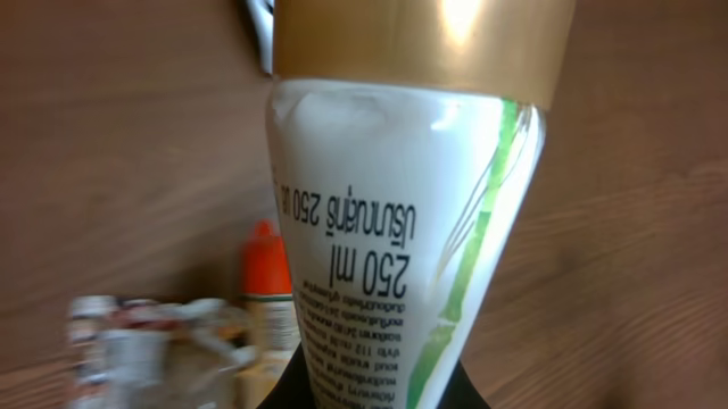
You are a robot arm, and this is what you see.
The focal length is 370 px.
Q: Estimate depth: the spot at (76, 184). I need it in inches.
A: 12 inches
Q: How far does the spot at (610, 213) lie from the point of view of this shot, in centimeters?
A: 50 centimeters
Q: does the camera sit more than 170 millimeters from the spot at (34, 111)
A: Yes
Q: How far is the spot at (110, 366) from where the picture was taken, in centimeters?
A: 28 centimeters
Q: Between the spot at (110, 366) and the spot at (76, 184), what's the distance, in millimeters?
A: 154 millimeters
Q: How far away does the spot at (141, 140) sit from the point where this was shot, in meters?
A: 0.33 meters
